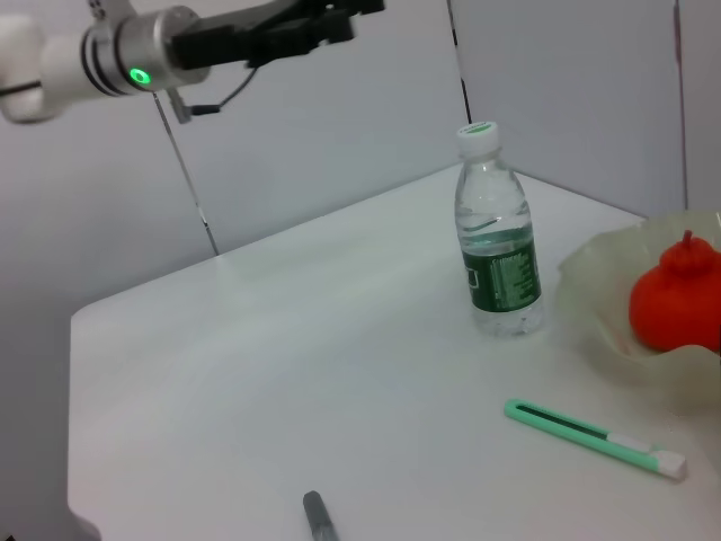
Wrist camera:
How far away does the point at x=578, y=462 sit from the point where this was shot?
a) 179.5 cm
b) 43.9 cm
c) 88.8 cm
b) 43.9 cm
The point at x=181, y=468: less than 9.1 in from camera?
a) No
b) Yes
a) No
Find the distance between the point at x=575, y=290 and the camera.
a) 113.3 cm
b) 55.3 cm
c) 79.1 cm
b) 55.3 cm
